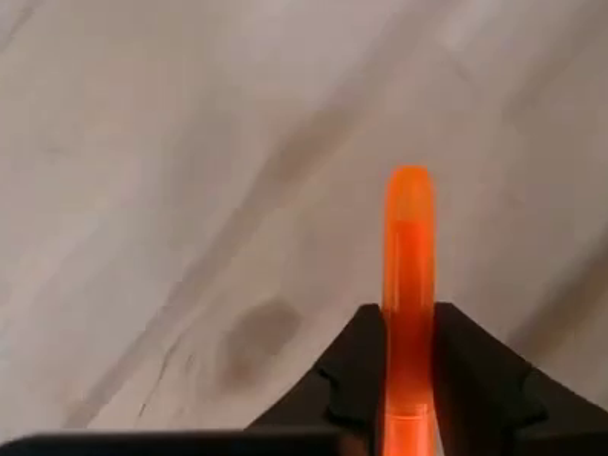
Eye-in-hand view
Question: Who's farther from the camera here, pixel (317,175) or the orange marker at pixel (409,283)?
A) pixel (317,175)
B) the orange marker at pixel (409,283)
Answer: A) pixel (317,175)

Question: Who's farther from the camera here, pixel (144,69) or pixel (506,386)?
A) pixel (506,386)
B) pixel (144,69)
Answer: B) pixel (144,69)

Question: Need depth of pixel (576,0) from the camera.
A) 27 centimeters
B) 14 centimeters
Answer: B) 14 centimeters

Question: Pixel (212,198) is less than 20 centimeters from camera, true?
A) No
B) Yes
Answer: B) Yes

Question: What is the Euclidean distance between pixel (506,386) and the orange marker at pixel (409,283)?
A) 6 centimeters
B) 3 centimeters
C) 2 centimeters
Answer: B) 3 centimeters

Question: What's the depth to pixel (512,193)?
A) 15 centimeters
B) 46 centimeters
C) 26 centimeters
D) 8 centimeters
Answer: A) 15 centimeters

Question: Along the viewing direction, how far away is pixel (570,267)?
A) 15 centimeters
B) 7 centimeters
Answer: A) 15 centimeters

